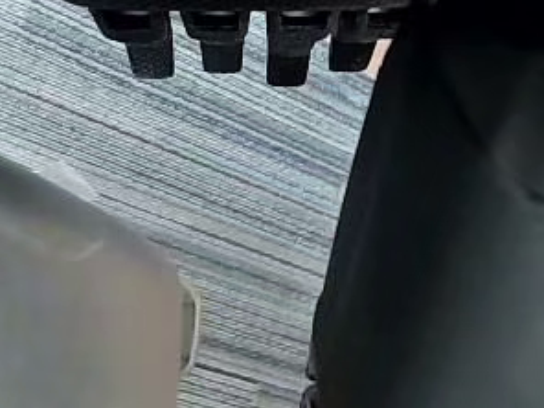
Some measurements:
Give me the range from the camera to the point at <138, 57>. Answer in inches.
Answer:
5.5 in
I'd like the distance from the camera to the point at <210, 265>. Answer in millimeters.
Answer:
535 mm
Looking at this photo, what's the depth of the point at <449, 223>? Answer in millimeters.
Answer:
48 mm
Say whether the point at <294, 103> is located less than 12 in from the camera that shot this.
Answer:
no
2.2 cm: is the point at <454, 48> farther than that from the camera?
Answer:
yes
